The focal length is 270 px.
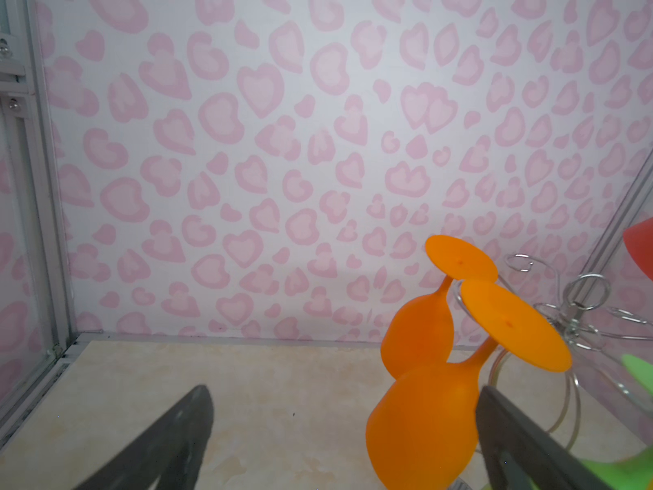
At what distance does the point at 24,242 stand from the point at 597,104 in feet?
3.581

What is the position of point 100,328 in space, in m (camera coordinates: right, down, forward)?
(-0.436, 0.152, 0.556)

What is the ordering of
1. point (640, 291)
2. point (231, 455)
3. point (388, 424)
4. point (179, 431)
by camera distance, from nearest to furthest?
1. point (179, 431)
2. point (388, 424)
3. point (231, 455)
4. point (640, 291)

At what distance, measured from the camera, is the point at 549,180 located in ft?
2.001

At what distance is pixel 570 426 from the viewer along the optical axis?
555 millimetres

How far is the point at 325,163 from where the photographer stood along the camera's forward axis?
51.5cm

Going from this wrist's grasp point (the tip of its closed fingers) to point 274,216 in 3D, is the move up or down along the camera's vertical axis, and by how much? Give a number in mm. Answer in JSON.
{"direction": "up", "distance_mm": 102}

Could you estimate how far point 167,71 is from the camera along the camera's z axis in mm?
425

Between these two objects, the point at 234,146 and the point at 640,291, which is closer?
the point at 234,146

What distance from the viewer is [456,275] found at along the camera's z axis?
25.4 centimetres

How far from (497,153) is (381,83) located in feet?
0.967

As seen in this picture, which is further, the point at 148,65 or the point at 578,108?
the point at 578,108

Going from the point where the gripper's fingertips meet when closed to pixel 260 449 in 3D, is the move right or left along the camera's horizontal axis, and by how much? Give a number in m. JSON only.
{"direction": "left", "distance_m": 0.100}

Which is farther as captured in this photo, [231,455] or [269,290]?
[269,290]

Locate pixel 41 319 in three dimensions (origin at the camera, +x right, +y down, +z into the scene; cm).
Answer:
(-48.4, 11.9, 49.4)

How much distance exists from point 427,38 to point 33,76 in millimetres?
586

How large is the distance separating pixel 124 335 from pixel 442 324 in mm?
589

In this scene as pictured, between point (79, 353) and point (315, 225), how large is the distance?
0.464m

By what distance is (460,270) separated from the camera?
0.263 metres

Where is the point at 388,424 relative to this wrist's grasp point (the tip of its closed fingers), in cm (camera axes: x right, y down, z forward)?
(5.1, 9.6, 14.4)

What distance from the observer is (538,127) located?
0.561 metres

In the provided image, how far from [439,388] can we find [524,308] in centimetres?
8.7

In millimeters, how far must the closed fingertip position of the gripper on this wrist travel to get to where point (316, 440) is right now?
415

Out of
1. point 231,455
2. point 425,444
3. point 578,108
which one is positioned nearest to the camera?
point 425,444

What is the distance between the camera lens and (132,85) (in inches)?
16.65

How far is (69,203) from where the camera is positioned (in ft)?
1.534

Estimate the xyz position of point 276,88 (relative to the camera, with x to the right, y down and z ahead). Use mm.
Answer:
(-82, -242, 458)
